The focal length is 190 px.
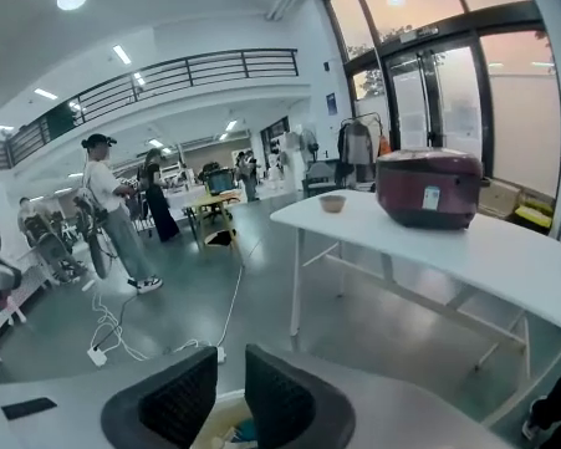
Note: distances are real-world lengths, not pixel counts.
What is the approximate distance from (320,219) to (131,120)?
449.4 centimetres

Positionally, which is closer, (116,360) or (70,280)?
(116,360)

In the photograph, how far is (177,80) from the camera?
3.273 m

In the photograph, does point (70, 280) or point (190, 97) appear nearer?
point (70, 280)

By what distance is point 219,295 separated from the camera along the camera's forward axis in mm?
1408

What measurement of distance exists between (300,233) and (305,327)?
643 millimetres

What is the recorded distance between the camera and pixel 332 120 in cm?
400.5

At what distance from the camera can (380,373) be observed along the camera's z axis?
0.760 metres

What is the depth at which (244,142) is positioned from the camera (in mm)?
5014

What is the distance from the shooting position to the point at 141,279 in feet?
4.671

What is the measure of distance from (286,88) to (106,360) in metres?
5.519

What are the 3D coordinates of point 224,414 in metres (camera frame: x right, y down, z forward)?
(-0.126, 0.536, 0.357)

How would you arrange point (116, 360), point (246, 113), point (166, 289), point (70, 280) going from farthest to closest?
1. point (246, 113)
2. point (70, 280)
3. point (166, 289)
4. point (116, 360)

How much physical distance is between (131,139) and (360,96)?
5.336 metres

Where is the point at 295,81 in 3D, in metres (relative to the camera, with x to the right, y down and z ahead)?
(0.498, -3.371, 4.089)

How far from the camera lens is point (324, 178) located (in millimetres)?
3426

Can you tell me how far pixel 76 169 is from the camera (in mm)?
3256

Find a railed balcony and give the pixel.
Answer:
(173, 69)
